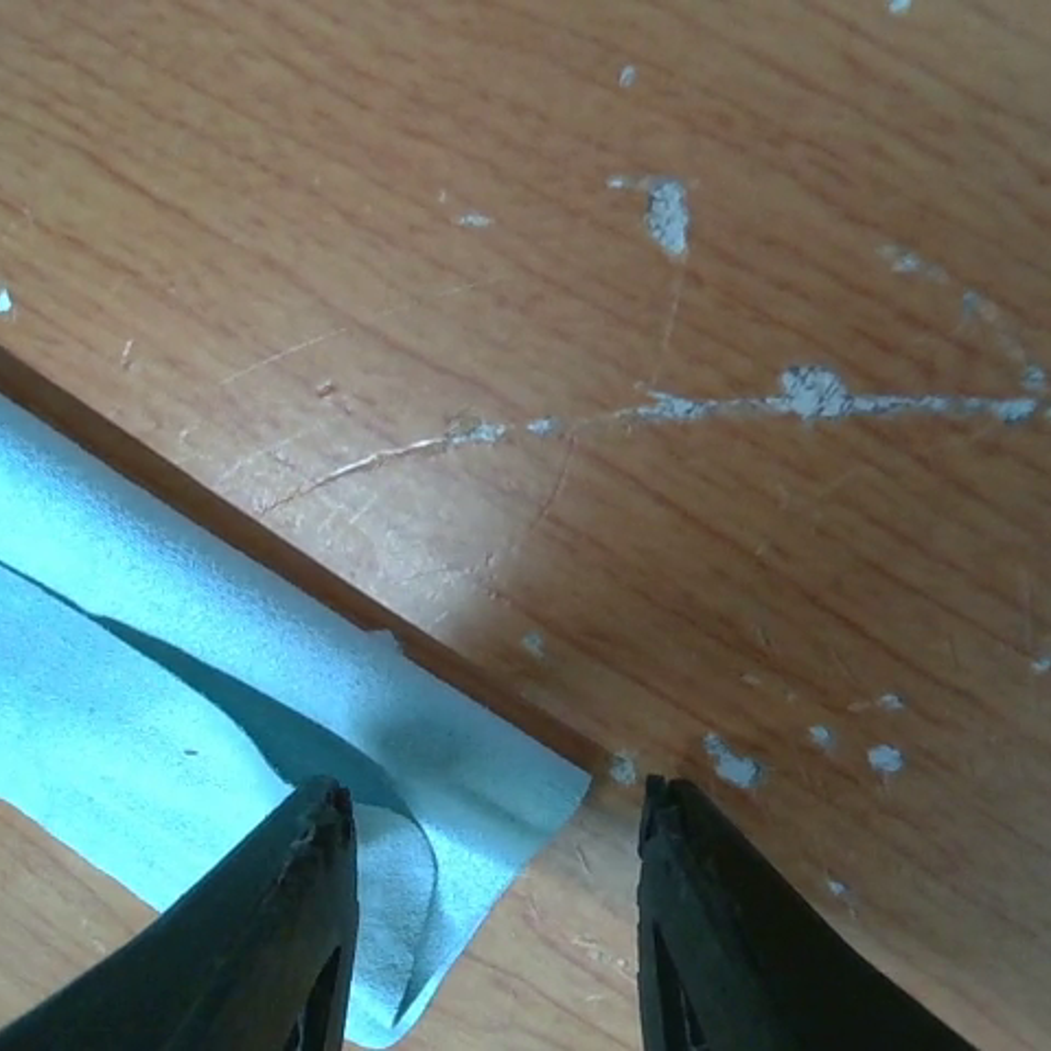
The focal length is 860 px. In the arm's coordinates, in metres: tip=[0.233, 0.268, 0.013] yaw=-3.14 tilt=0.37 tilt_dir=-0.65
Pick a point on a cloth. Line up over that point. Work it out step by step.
Cloth: pixel (53, 657)
Where the gripper would land: (507, 804)
Error right in the image ≈ -0.060 m
Error up in the image ≈ 0.012 m
Image right, in the arm's axes = (cos(yaw), sin(yaw)) = (cos(-3.14), sin(-3.14)) = (-1.000, -0.002)
Image up, in the arm's axes = (-sin(yaw), cos(yaw)) = (0.002, -1.000)
Move = error right · image right + error up · image up = -0.060 · (-1.000, -0.002) + 0.012 · (0.002, -1.000) = (0.060, -0.012) m
Goal = tip + move = (0.233, 0.268) + (0.060, -0.012) = (0.293, 0.256) m
Distance to move = √(0.060² + (-0.012)²) = 0.061 m
Lined up before moving (within 0.02 m)? 0.061 ≥ 0.02, so no
